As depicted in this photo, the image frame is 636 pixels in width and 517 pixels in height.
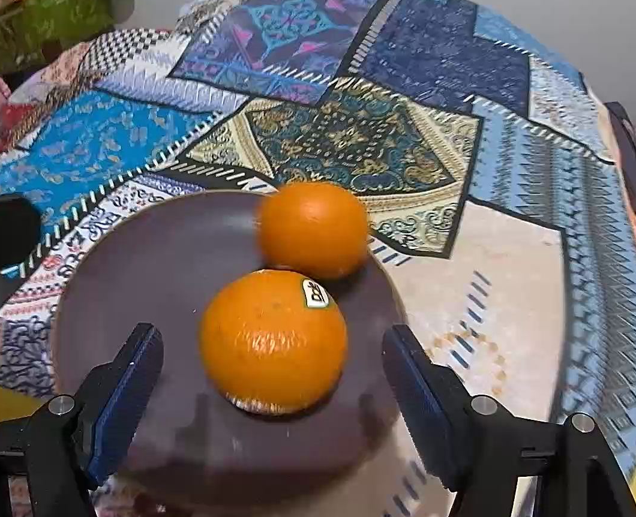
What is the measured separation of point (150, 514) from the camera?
0.131 meters

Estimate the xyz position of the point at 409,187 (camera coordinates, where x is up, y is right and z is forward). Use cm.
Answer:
(5.7, 7.6, 29.6)

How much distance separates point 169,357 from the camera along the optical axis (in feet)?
0.604

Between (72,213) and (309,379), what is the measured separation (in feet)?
0.715

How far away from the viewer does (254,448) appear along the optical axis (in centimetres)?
16.2

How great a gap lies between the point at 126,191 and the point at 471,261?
10.17 inches

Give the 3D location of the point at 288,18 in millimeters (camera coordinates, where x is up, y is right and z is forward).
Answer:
(311, -30, 408)

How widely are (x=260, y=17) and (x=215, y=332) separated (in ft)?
1.423

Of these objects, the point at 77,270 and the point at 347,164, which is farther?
the point at 347,164

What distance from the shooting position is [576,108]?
14.08 inches

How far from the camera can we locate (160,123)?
1.164 feet

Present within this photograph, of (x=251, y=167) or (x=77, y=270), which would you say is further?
(x=251, y=167)

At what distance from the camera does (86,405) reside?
2.68 inches

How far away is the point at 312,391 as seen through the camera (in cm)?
15.0

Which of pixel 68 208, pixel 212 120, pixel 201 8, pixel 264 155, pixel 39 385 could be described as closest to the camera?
pixel 39 385

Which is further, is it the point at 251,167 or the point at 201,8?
the point at 201,8

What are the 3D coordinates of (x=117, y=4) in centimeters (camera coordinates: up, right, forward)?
(110.6, -83.6, 115.2)

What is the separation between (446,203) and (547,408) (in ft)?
0.583

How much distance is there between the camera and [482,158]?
0.312m

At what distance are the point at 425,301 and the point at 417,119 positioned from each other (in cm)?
19.6

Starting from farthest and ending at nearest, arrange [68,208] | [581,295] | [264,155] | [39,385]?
[264,155]
[68,208]
[581,295]
[39,385]

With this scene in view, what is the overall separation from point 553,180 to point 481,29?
0.892 feet

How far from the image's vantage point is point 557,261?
23.9cm
